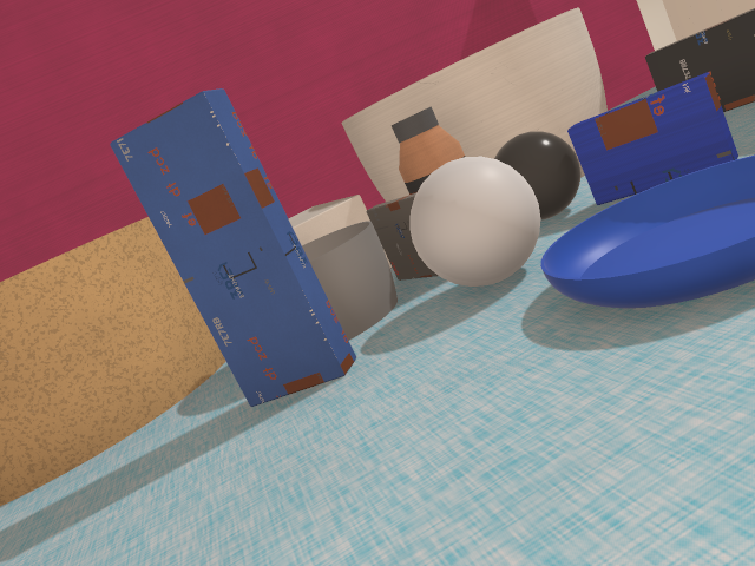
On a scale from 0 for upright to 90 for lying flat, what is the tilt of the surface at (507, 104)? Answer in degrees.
4°.

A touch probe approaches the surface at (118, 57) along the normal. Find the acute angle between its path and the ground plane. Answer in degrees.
0°.

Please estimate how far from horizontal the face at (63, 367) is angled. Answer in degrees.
88°.

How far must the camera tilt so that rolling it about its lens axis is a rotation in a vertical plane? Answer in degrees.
11°.

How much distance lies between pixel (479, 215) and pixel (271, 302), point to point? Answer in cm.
11 cm.

